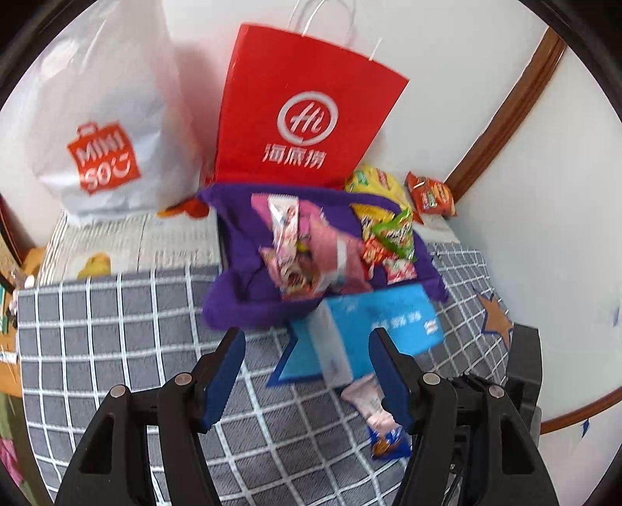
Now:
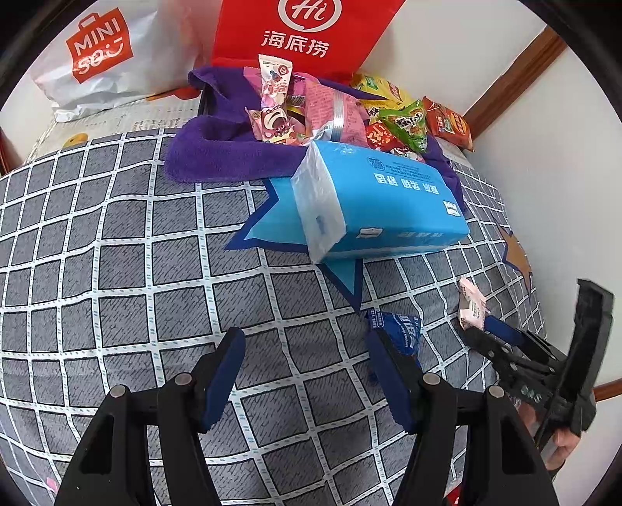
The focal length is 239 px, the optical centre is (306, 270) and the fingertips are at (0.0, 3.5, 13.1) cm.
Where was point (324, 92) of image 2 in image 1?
[328, 235]
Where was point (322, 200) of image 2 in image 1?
[334, 351]
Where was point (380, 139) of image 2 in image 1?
[373, 257]
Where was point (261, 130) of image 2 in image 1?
[276, 275]
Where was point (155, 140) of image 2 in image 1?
[185, 284]
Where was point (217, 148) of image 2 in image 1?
[247, 309]
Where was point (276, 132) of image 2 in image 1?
[291, 283]
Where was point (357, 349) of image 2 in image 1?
[362, 438]
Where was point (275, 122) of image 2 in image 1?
[290, 275]
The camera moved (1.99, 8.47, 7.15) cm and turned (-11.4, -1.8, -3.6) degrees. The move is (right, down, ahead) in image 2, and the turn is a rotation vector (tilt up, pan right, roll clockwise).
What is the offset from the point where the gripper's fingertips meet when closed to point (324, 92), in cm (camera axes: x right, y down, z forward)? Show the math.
Same point in image 1: (328, 235)
Lens distortion: too large to triangulate
Depth ≈ 18.6 cm
Right of the camera ≈ 1.7 cm
Down from the camera ≈ -17.5 cm
Offset = (right, down, depth) - fingertips = (1.7, -17.5, 18.6) - (0.0, 3.5, 13.1) = (1.7, -21.0, 5.5) cm
Between the fingers? no
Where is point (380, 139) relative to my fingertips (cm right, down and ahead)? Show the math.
Same point in image 1: (373, 257)
Lens distortion: too large to triangulate
Depth ≈ 25.7 cm
Right of the camera ≈ 9.2 cm
Down from the camera ≈ -16.3 cm
Offset = (right, down, depth) - fingertips = (9.2, -16.3, 25.7) - (0.0, 3.5, 13.1) = (9.2, -19.8, 12.6) cm
Between the fingers? no
